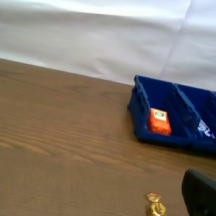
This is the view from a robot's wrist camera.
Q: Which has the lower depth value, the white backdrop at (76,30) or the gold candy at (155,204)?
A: gold candy
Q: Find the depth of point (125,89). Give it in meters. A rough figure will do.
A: 0.60
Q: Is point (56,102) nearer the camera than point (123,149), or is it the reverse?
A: point (123,149)
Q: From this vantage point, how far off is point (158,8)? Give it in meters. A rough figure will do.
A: 0.52
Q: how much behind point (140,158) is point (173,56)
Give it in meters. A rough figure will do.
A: 0.22
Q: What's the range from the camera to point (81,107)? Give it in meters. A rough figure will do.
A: 0.46
